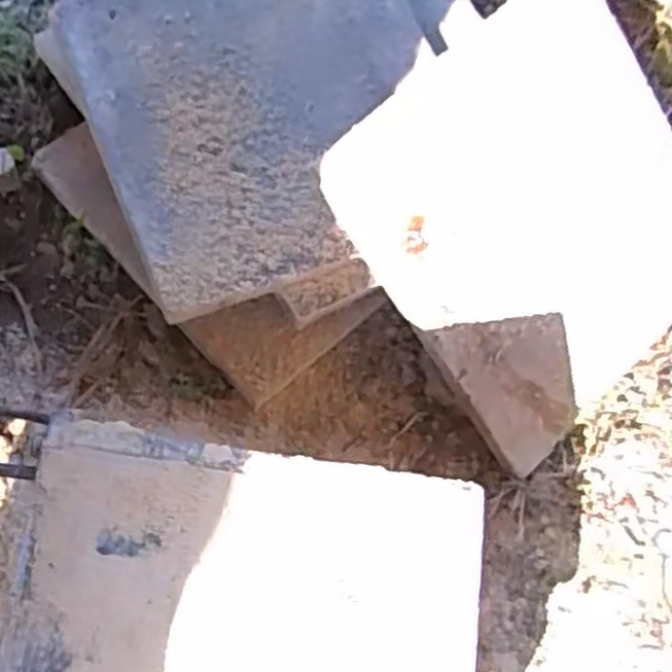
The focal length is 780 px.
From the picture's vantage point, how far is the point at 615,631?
53.4 centimetres

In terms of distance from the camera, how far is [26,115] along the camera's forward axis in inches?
22.72

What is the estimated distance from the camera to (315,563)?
383mm

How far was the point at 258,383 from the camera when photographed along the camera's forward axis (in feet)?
1.74

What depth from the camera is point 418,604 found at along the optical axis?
38.5 centimetres

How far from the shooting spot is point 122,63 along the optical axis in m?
0.54

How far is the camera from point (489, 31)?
1.950 ft

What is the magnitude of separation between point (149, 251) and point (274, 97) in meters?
0.15

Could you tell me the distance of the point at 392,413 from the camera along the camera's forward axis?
56.6cm

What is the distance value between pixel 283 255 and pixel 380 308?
104 millimetres

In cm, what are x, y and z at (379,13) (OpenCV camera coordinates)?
(2.5, -22.9, 60.3)

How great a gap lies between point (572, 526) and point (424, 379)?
140 millimetres

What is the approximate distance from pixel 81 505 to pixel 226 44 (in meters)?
0.35

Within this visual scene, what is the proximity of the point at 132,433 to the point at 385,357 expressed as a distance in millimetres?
232

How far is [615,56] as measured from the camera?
0.61 metres

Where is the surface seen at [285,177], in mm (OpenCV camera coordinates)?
(-37, -104, 539)

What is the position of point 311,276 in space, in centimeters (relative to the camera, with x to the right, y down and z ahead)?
(-1.9, -3.7, 52.5)

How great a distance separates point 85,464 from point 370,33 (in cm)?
37.8
